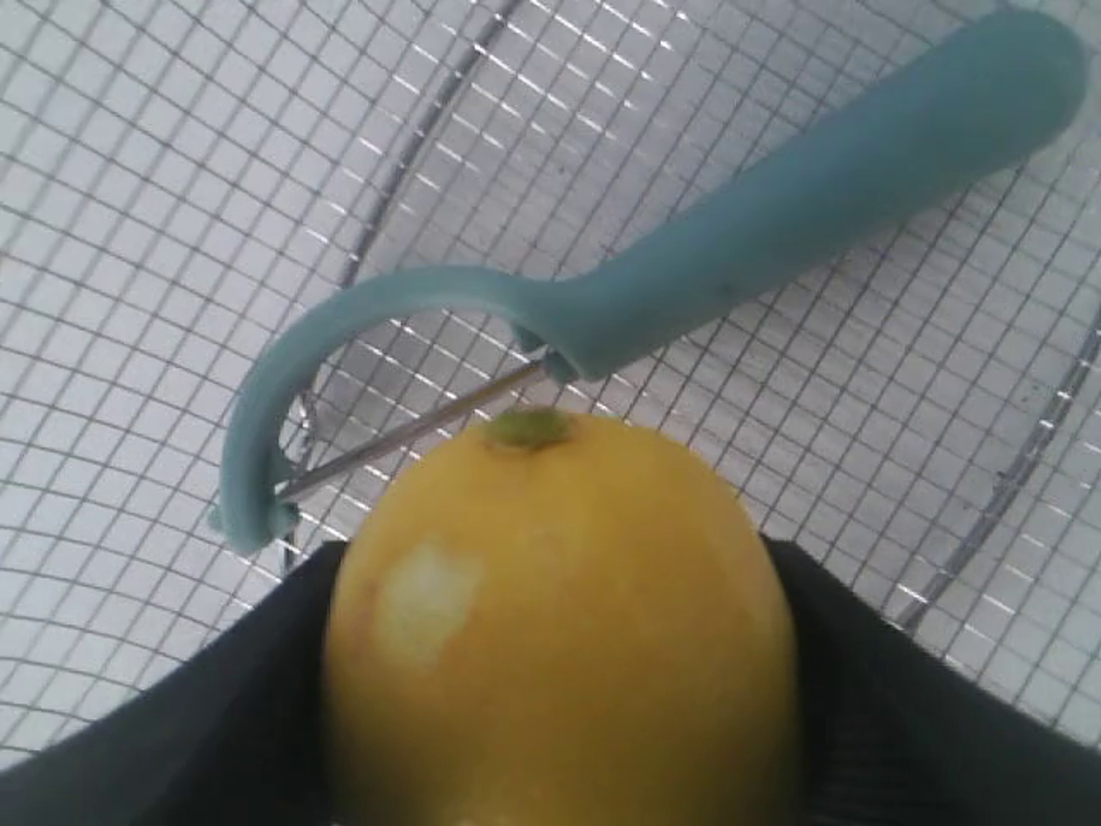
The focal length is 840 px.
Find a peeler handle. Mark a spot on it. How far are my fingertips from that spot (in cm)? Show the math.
Where the fingertips would meet: at (559, 600), depth ≈ 12.0 cm
Peeler handle: at (991, 93), depth ≈ 14.5 cm
Forward = object depth - fingertip depth = 14.5 - 12.0 = 2.5 cm
Right of the fingertips ≈ 7.3 cm
Down from the fingertips ≈ -7.9 cm
Distance = sqrt(forward^2 + right^2 + down^2) = sqrt(2.5^2 + 7.3^2 + (-7.9)^2) = 11.0 cm
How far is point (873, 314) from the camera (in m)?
0.16
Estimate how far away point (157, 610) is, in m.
0.17
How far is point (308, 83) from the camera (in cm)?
16.2
